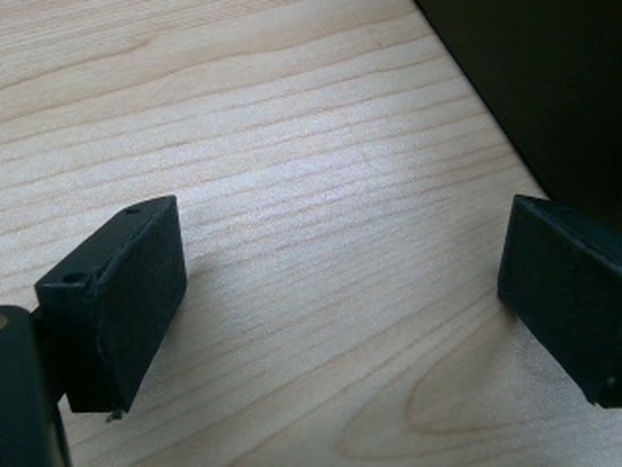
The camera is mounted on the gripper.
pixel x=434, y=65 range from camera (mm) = 131
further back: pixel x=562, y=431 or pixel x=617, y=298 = pixel x=562, y=431
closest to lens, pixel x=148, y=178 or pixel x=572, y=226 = pixel x=572, y=226
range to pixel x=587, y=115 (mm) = 91
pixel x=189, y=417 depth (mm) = 89
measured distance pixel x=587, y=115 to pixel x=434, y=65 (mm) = 53
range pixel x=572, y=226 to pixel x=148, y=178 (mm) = 99
